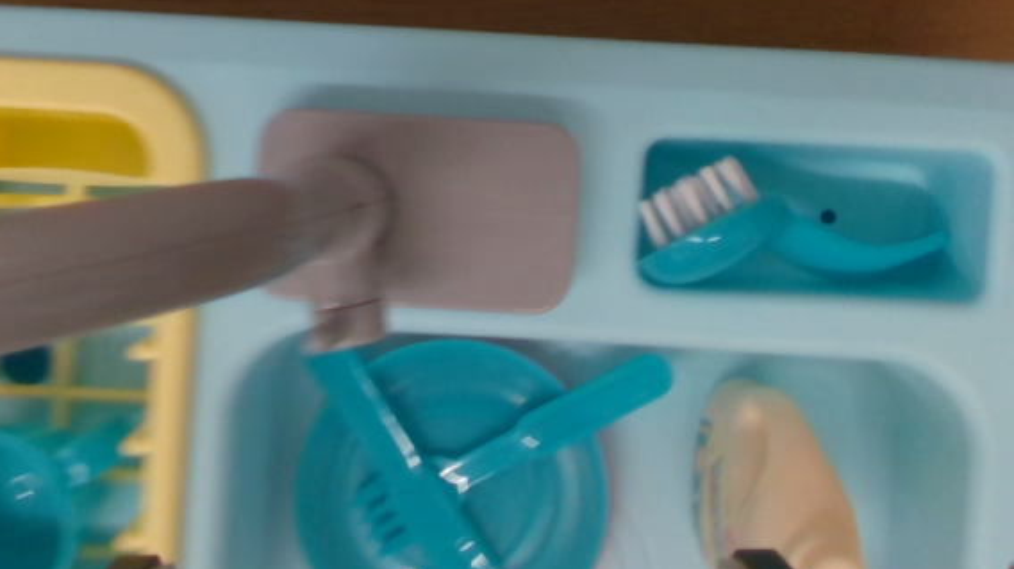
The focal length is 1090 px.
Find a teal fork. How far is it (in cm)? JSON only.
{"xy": [568, 416], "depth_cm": 33.9}
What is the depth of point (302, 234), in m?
0.178
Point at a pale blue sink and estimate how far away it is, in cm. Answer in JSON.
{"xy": [256, 462], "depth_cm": 32.6}
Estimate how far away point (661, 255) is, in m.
0.285
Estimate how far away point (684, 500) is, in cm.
35.3
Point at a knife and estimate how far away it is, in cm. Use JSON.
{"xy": [397, 478], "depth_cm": 34.2}
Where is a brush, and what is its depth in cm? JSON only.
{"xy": [711, 222], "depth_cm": 27.6}
